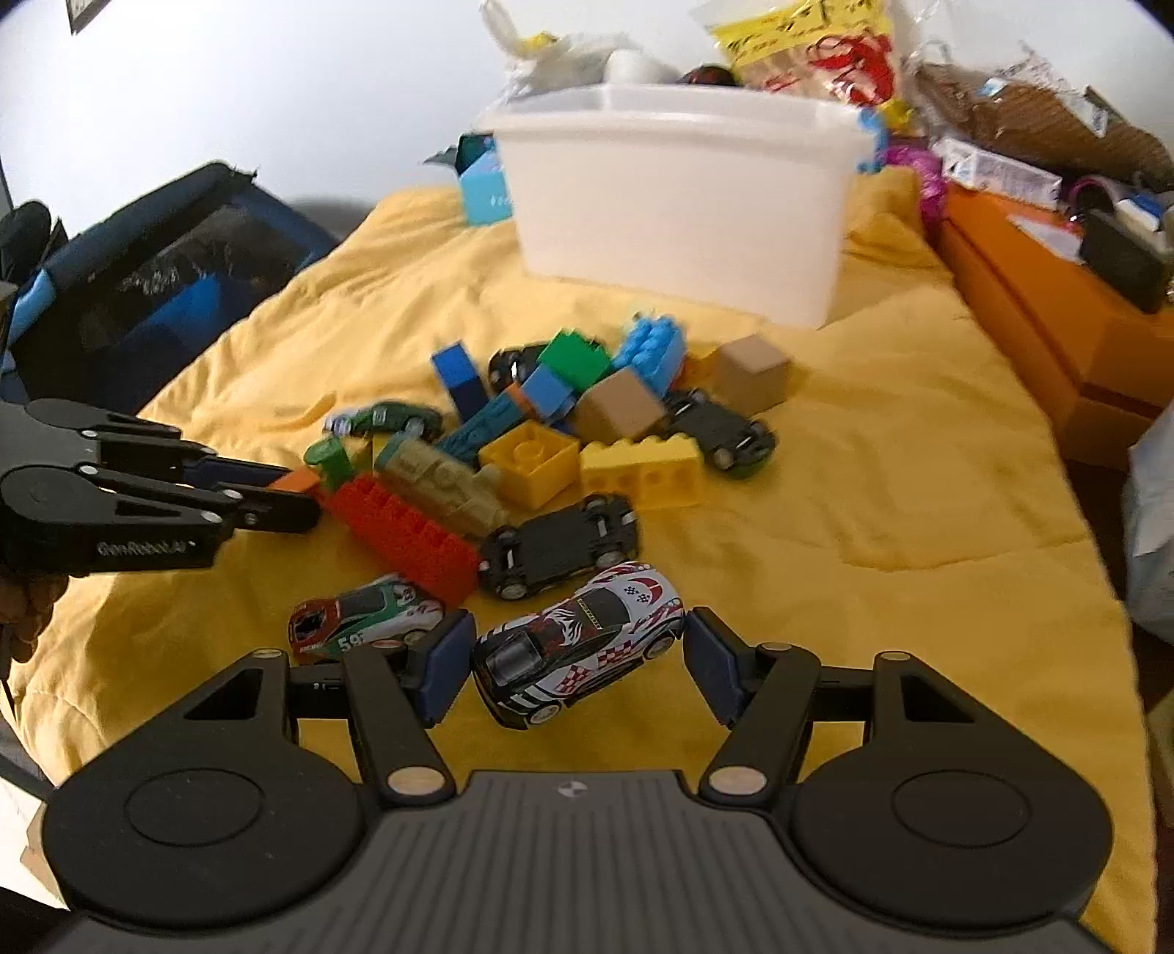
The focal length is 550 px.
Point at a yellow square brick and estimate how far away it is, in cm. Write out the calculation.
Location: (529, 463)
Opposite edges: (497, 485), (574, 439)
Size in pixels = √((574 - 497)² + (485 - 439)²) = 90 px
Actual size ≈ 3.8 cm
Depth = focal length × actual size / size in pixels = 550 × 3.8 / 90 = 23.2 cm
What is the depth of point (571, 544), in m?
0.199
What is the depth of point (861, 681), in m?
0.083
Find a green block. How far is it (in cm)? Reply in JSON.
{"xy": [577, 360], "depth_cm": 25.0}
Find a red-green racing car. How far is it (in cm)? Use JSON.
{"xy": [364, 624], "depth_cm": 17.9}
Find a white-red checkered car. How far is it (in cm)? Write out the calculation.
Location: (580, 646)
Opposite edges: (481, 696), (677, 592)
Size in pixels = √((677 - 481)² + (696 - 592)²) = 222 px
Actual size ≈ 5.2 cm
Depth = focal length × actual size / size in pixels = 550 × 5.2 / 222 = 12.9 cm
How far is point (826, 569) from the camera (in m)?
0.193
